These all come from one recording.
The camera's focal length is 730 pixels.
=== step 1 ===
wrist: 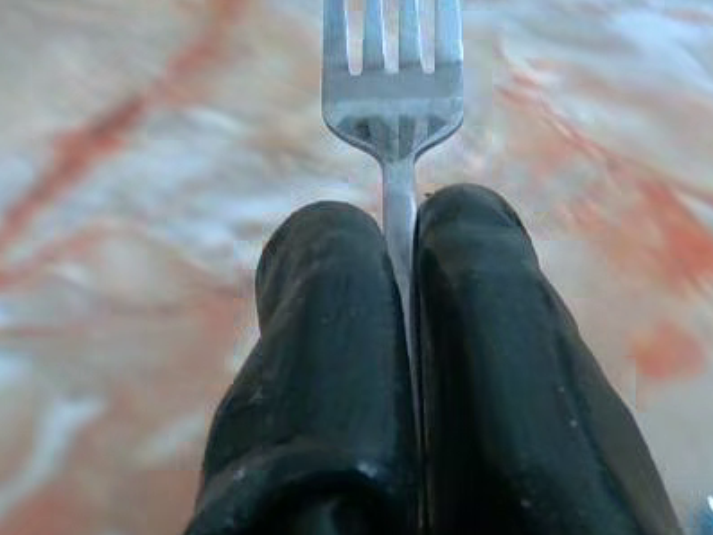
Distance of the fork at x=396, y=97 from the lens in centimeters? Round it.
12 cm
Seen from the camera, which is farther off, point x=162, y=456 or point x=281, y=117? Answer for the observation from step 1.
point x=281, y=117
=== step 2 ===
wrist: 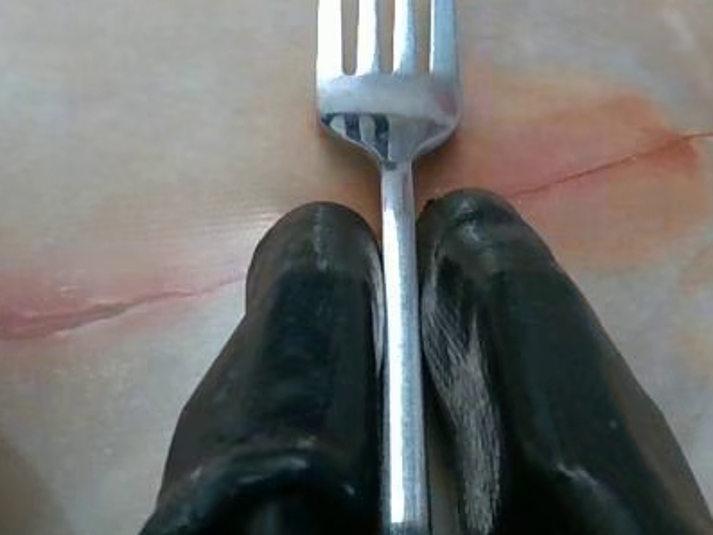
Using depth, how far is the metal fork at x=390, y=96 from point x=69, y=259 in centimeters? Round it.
6 cm
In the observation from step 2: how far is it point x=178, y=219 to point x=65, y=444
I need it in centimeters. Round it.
4 cm
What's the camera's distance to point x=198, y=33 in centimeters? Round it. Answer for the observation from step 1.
37 cm
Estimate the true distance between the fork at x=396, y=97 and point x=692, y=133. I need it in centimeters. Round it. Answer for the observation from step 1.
25 cm
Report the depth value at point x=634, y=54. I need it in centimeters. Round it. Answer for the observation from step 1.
38 cm
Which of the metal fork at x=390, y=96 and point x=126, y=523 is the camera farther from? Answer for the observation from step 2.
the metal fork at x=390, y=96
